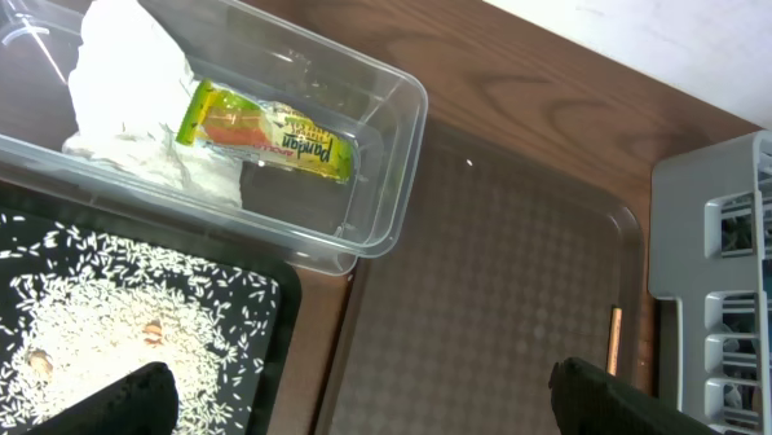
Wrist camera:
The side-to-side move that centers the gripper on the dark brown serving tray located at column 482, row 303 is 113 millimetres to the right.
For the tool tip to get to the white napkin located at column 132, row 84, move it 164 millimetres to the left, 37 millimetres up and 245 millimetres forward.
